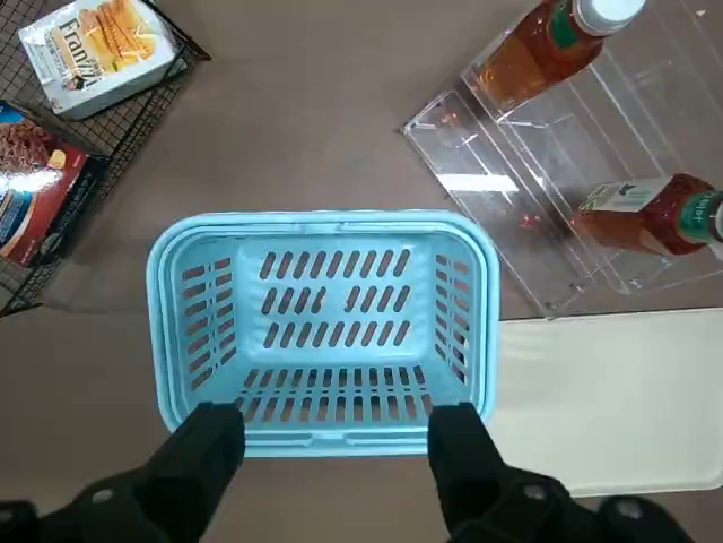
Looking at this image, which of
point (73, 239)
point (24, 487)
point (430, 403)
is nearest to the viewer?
point (430, 403)

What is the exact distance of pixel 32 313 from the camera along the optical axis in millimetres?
580

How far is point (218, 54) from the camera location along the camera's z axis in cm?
53.5

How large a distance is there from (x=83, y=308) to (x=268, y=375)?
268 millimetres

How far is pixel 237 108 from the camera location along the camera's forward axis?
0.544 metres

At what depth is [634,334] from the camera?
59.0 centimetres

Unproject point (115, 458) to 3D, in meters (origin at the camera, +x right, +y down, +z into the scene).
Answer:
(-0.352, 0.258, 0.612)

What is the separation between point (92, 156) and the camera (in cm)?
50.0

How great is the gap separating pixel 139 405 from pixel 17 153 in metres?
0.346

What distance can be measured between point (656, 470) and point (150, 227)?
777 mm

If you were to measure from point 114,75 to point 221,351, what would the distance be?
337 mm

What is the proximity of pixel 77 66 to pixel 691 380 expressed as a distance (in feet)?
2.872

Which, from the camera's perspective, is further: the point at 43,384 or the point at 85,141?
the point at 43,384

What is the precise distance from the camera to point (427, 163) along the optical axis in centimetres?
55.6

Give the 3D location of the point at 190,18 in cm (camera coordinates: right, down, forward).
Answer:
(-21.3, -31.4, 52.8)

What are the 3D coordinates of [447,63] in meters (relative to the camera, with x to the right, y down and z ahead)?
(0.103, -0.262, 0.538)

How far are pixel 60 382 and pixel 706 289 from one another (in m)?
0.889

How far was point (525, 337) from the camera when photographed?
59.0 centimetres

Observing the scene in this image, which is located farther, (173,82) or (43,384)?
(43,384)

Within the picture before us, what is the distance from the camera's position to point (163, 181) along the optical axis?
557 millimetres

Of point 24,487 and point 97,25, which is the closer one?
point 97,25

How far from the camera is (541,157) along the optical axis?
1.821ft

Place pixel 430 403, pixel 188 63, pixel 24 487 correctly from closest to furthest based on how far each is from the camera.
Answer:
pixel 430 403, pixel 188 63, pixel 24 487
